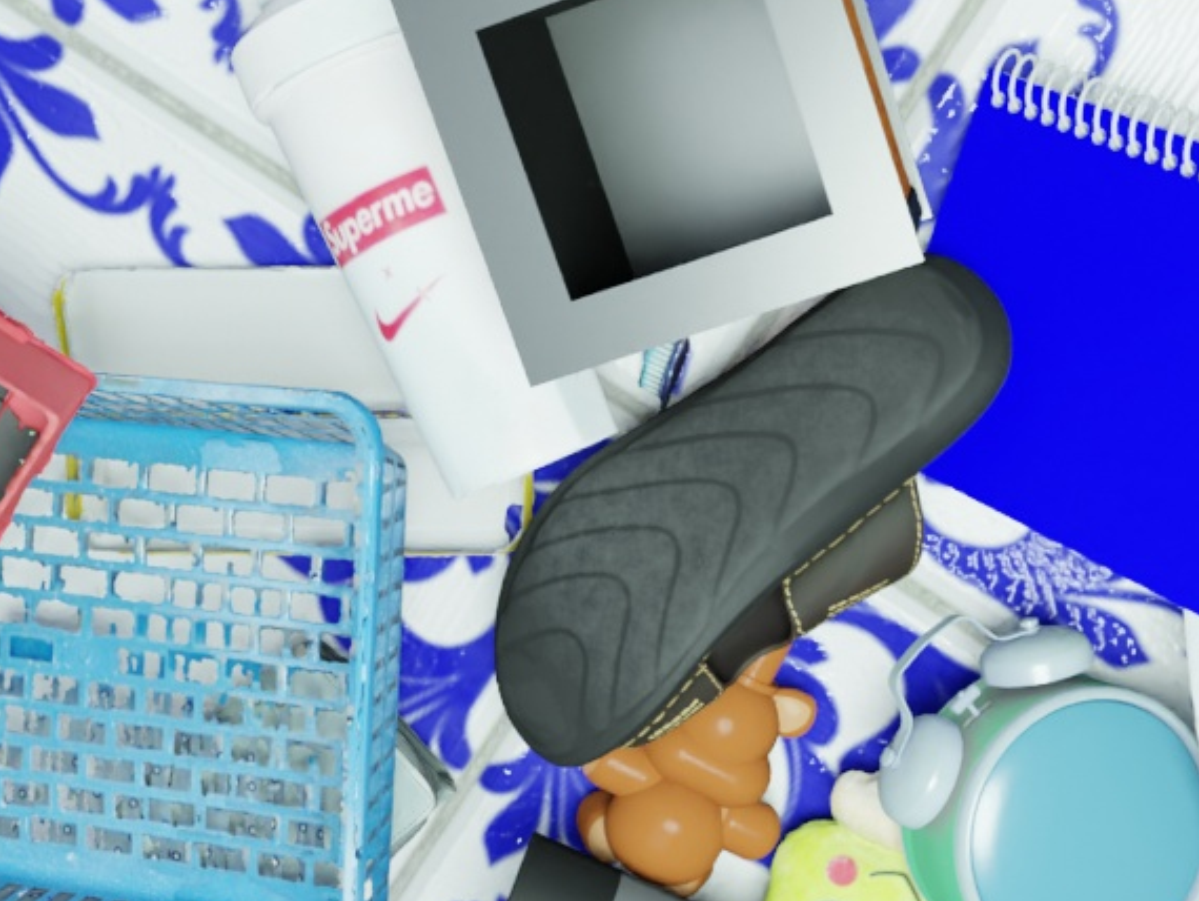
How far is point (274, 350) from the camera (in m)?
0.813
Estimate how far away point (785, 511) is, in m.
0.756
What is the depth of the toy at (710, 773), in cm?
84.0
